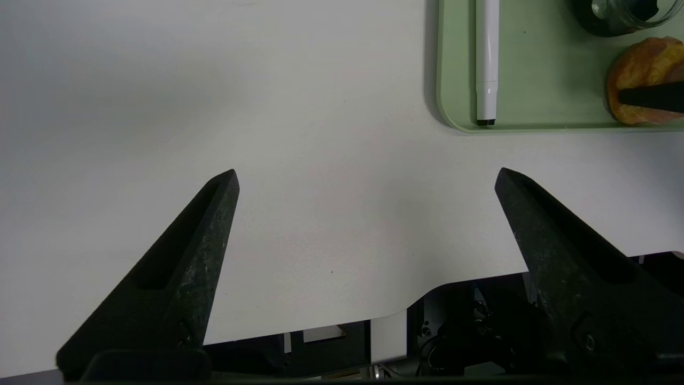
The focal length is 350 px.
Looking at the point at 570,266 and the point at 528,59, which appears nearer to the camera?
the point at 570,266

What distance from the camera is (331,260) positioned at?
0.985ft

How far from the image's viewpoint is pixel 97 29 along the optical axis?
0.759 ft

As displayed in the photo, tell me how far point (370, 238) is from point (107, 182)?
0.689ft

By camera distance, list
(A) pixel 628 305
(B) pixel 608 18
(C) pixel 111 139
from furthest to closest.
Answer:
(B) pixel 608 18
(C) pixel 111 139
(A) pixel 628 305

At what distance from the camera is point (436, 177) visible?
309 mm

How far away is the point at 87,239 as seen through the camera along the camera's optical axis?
25.3cm

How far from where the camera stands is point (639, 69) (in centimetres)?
30.3

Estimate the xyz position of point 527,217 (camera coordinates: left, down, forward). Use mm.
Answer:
(-57, 8, 103)

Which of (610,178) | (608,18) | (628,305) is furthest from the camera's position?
(610,178)

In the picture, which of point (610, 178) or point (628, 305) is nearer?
point (628, 305)

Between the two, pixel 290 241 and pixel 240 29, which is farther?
pixel 290 241

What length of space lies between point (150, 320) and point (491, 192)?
317mm

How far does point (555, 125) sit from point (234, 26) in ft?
0.971

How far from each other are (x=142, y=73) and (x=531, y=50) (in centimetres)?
31.9

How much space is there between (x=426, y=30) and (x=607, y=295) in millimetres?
261

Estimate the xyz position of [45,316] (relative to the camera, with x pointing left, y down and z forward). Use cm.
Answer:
(21.9, 9.4, 25.5)

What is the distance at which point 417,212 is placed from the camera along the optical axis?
31.2cm

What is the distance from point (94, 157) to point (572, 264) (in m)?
0.285

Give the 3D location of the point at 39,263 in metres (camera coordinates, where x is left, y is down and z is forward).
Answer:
(0.218, 0.054, 0.248)

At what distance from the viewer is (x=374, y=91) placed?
283mm

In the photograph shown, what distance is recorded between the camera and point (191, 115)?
0.255 metres

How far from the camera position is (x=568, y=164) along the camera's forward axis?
13.37 inches
